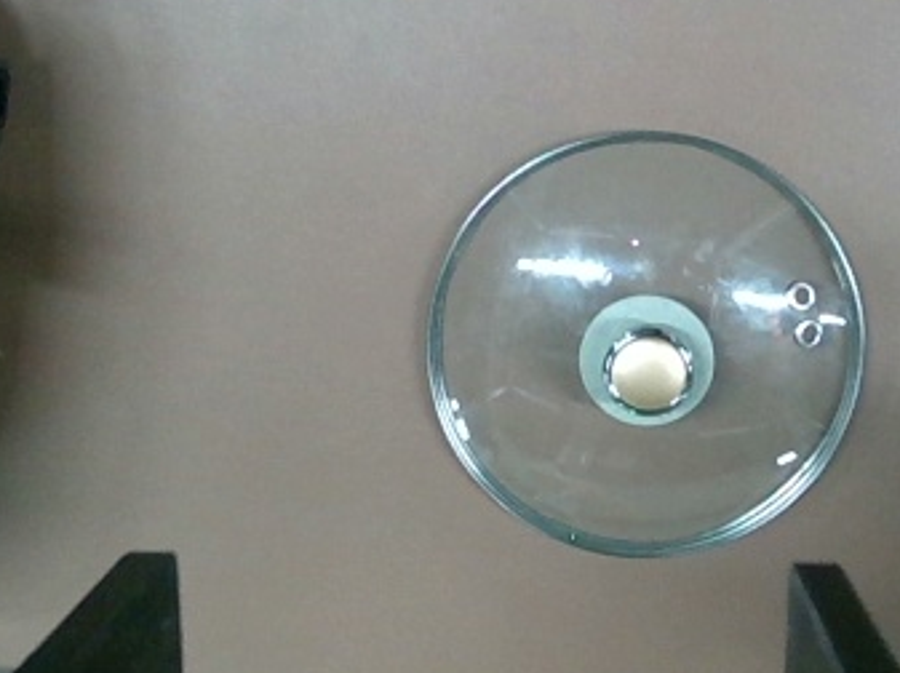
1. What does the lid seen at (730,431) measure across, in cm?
approximately 24.0 cm
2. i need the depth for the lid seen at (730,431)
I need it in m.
approximately 0.574 m
